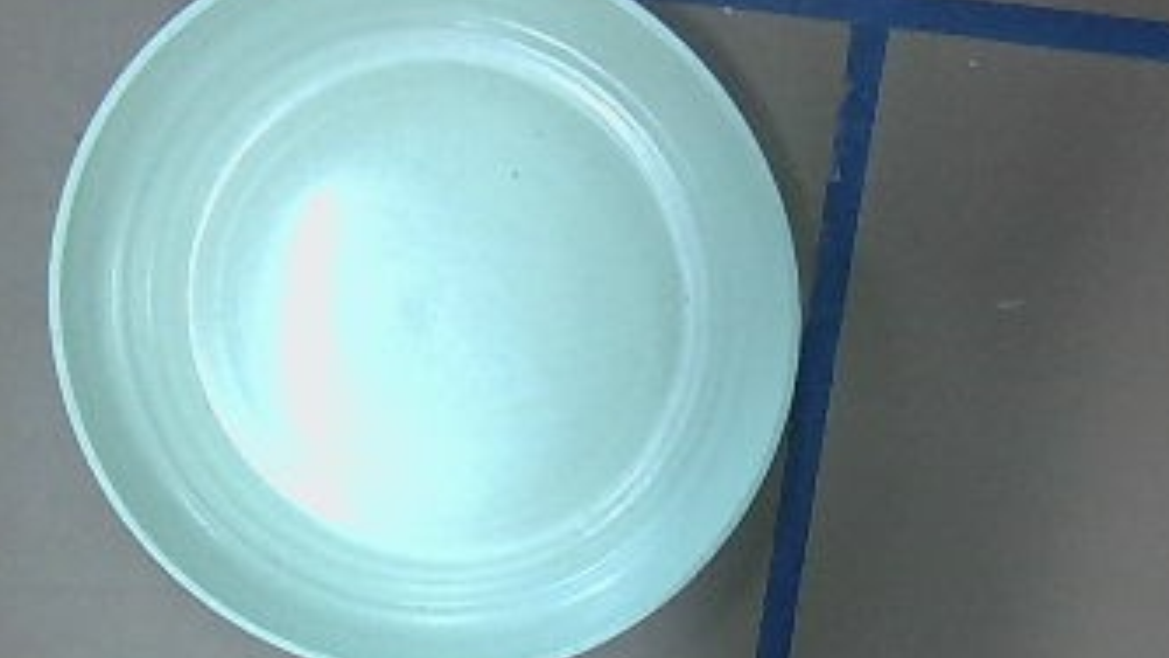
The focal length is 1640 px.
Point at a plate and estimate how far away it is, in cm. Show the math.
Location: (432, 281)
Endpoints: (154, 37), (694, 577)
Span in pixels = sqrt((694 - 154)^2 + (577 - 37)^2) = 764 px
Actual span: about 19.6 cm
Depth = focal length * actual span / span in pixels = 1640 * 19.6 / 764 = 42.1 cm
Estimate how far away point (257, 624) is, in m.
0.455
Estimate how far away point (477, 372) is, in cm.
45.3
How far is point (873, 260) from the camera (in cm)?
44.9
